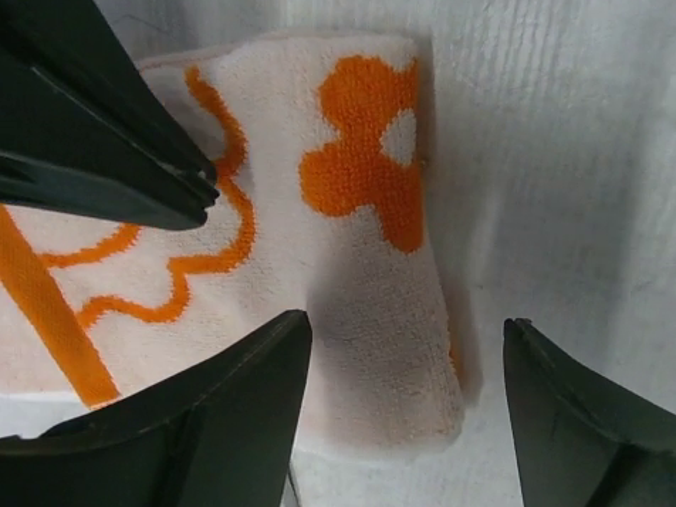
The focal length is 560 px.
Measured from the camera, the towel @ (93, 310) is 8 inches away.
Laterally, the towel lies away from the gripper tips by 4 inches to the left.
